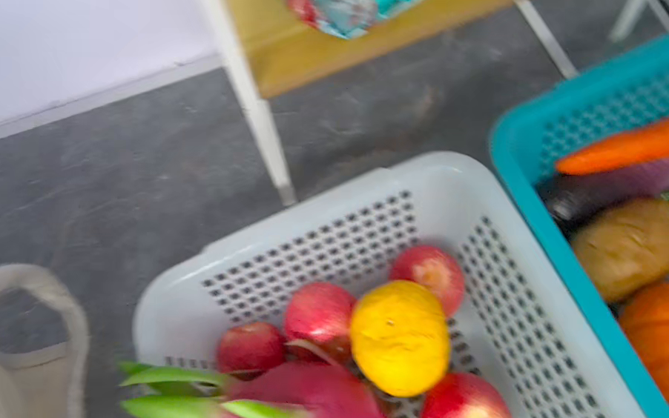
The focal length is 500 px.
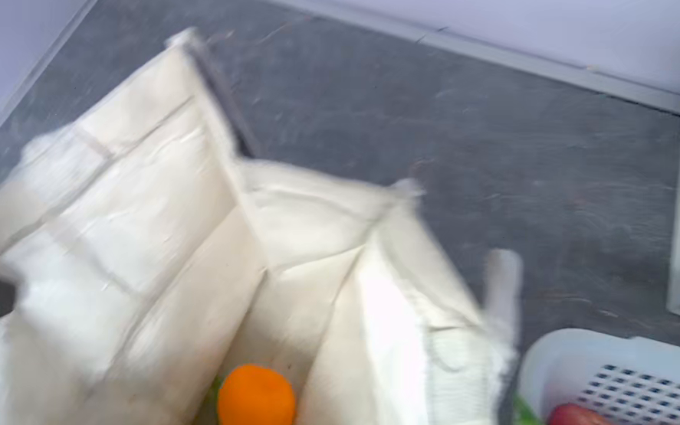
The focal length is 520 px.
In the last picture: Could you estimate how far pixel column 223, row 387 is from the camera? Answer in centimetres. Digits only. 40.8
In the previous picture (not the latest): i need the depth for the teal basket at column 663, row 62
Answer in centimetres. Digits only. 36.9
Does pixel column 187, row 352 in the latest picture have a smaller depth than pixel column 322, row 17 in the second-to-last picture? no
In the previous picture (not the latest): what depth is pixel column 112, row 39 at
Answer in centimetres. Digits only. 52.8
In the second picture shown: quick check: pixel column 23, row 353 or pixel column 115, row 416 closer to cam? pixel column 23, row 353
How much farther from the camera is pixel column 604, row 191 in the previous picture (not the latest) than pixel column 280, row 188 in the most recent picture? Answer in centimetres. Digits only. 14.6
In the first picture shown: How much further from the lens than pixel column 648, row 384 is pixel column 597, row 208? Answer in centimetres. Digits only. 10.7
